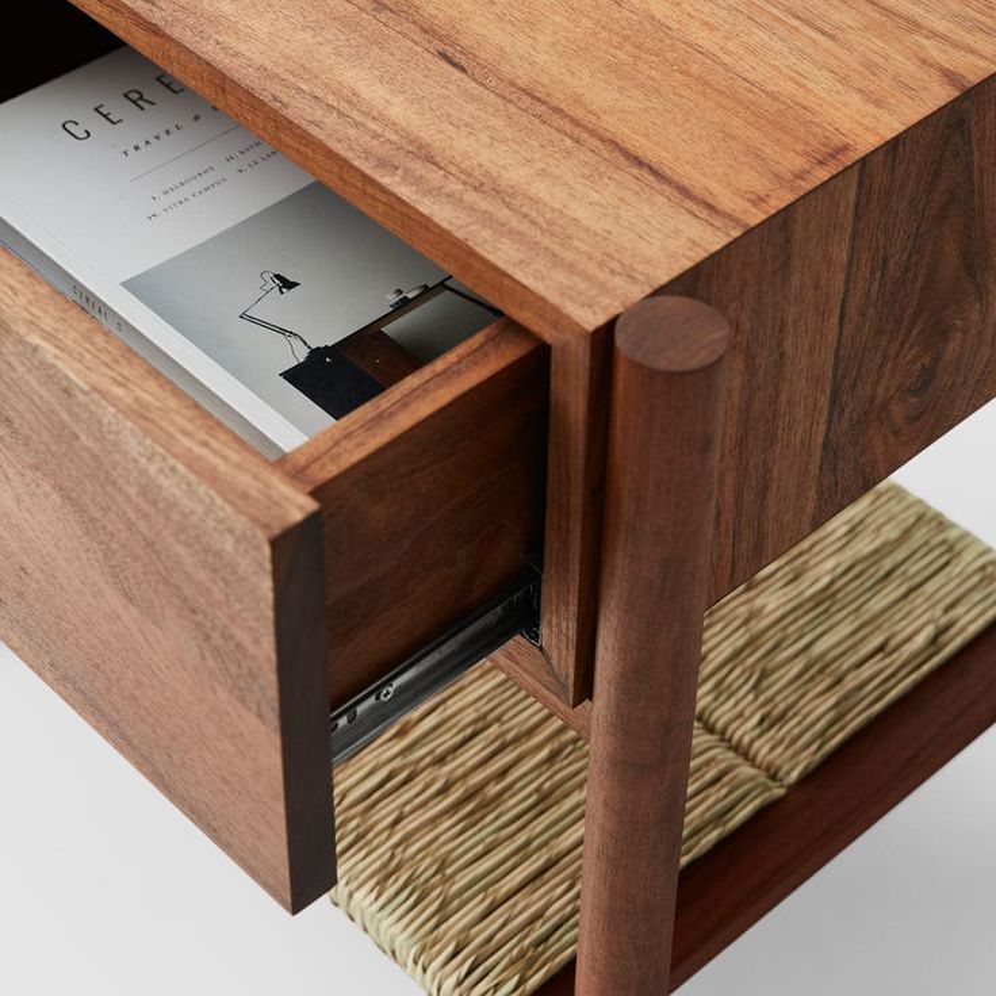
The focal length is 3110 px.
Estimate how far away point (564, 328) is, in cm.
129.8
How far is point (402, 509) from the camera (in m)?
1.311
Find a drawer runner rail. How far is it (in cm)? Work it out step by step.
Location: (436, 666)
Opposite edges: (333, 742), (539, 590)
Size in the image = √((539 − 333)² + (742 − 590)²) = 256 px
Actual size ≈ 11.5 cm
Depth = focal length × actual size ÷ size in the image = 3110 × 11.5 ÷ 256 = 139.7 cm
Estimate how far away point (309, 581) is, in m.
1.239
